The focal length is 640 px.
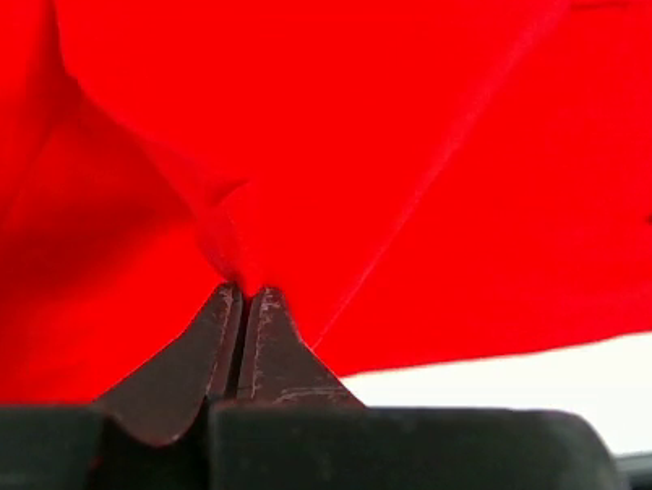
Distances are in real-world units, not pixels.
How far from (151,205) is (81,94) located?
5.1cm

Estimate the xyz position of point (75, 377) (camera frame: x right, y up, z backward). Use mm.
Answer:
(-109, -57, -269)

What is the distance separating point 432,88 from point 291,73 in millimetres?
70

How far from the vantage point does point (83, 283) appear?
25.4 cm

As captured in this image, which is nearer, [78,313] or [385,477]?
[385,477]

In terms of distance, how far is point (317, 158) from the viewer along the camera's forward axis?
27.5cm

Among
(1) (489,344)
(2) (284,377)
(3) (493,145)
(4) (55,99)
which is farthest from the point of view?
(1) (489,344)

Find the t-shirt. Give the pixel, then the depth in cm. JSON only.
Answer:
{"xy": [416, 94], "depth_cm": 28.8}

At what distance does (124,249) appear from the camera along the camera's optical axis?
25.6 centimetres

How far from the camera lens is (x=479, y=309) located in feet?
1.24

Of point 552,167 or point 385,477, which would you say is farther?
point 552,167

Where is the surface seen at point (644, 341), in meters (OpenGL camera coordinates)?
(0.234, -0.071, -0.489)

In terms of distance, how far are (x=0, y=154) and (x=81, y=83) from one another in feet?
0.13

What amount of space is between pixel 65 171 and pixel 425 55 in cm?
16.1

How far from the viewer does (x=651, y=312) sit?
1.550 feet

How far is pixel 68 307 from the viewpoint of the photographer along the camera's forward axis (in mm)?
256

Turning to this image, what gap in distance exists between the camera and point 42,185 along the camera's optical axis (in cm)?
22.8

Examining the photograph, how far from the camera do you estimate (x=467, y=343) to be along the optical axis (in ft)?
1.26
